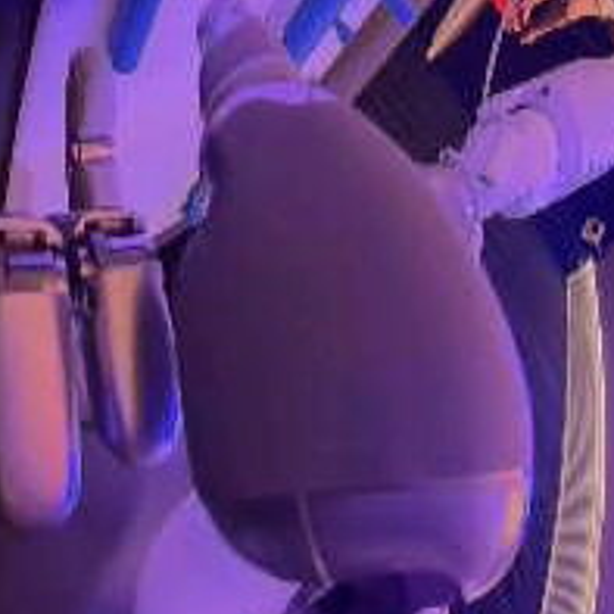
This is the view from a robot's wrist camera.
Out of the surface at column 107, row 7 and the surface at column 515, row 138, closest to the camera is the surface at column 107, row 7.
Measured from the camera, the surface at column 141, row 119 is 0.20m away.
Comparing the surface at column 7, row 35 with the surface at column 543, row 182, the nearer to the camera is the surface at column 7, row 35.
Going straight from the surface at column 543, row 182 to the surface at column 26, row 67 covers 0.47m.
In this image, the surface at column 23, row 132 is behind the surface at column 26, row 67 by roughly 0.02m.
The 3D distance between the surface at column 107, row 7 and the surface at column 23, row 132 comes to 0.06m.
